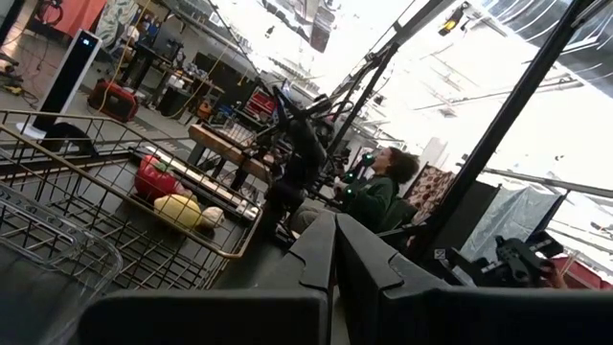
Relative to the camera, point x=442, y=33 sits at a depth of 3.38 meters.
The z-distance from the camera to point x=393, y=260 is 0.07 meters.
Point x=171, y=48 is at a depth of 4.74 meters.
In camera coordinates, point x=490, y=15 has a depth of 2.37 meters.
